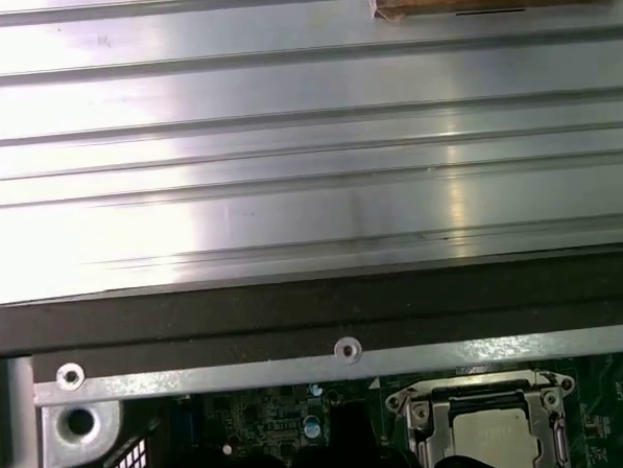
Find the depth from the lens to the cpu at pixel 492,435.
0.208 m.

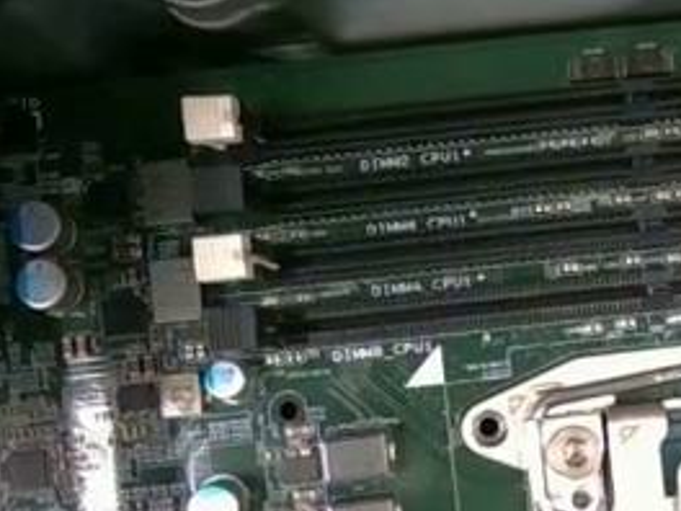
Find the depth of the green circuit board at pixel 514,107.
0.166 m.

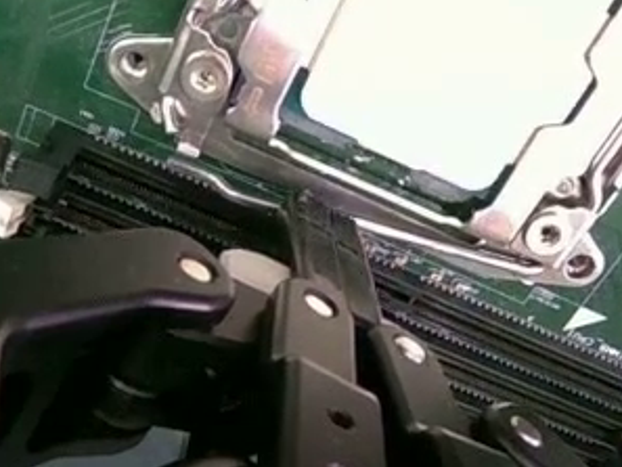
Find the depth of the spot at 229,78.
0.144 m.

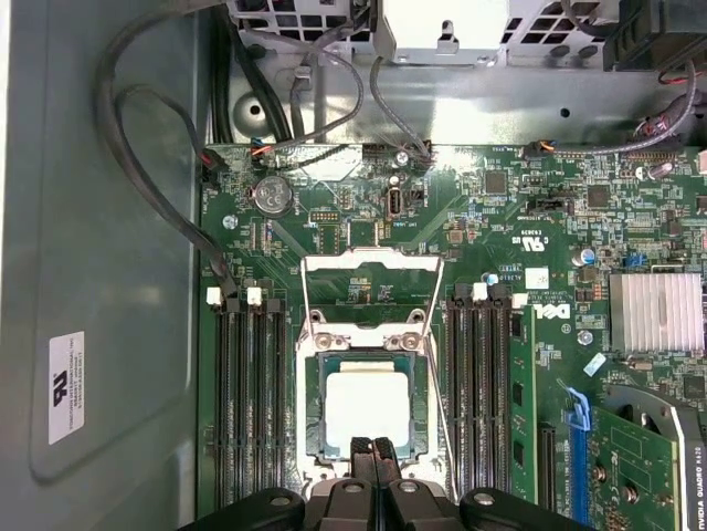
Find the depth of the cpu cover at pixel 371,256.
0.180 m.

